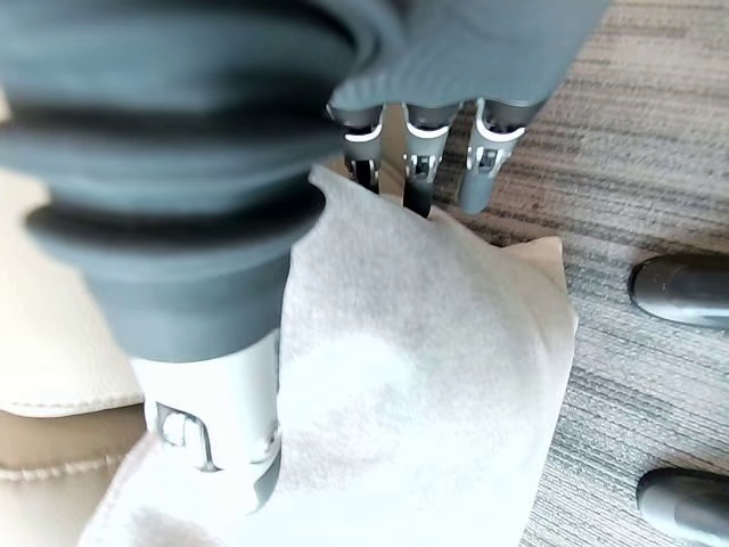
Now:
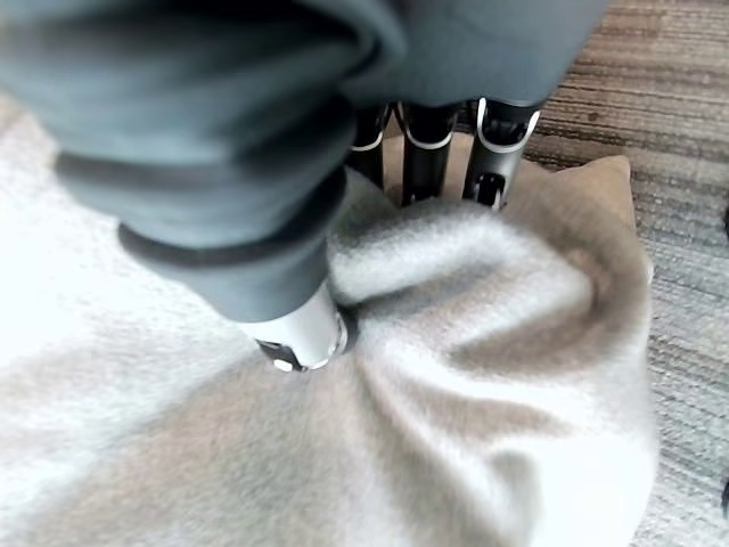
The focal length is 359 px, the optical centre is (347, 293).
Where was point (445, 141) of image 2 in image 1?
on the gripper
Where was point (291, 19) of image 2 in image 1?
on the gripper
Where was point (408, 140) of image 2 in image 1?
on the gripper
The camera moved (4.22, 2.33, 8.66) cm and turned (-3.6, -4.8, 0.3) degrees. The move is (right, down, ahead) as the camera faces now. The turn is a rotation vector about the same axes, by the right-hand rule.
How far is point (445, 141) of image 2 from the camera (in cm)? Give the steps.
Match in image 1: it moves with the camera, so can't triangulate
Depth by eye ≈ 10.8 cm
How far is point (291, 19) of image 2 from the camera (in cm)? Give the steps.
Match in image 1: it moves with the camera, so can't triangulate
Depth by eye ≈ 4.5 cm
